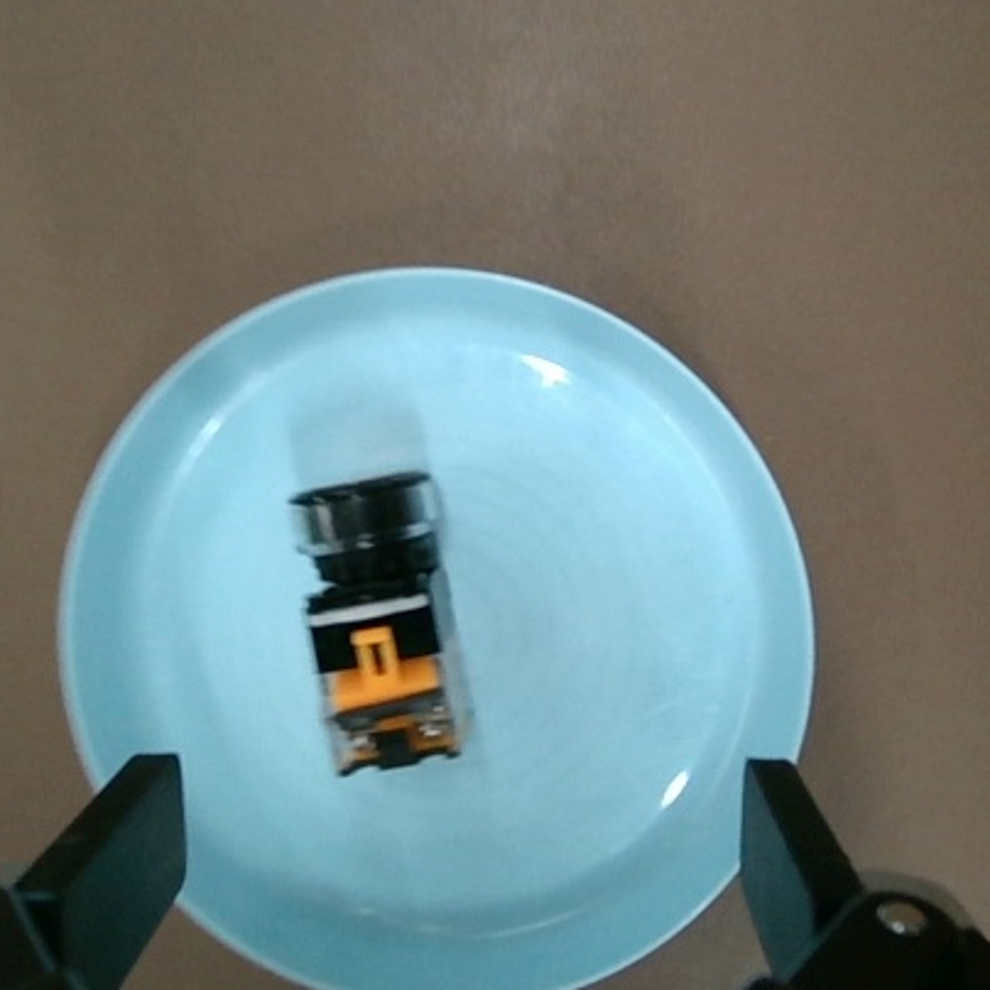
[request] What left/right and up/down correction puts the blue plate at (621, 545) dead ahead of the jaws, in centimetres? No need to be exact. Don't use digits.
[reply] Four centimetres right / three centimetres up.
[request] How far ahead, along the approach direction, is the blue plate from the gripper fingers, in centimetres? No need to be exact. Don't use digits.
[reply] Eight centimetres.
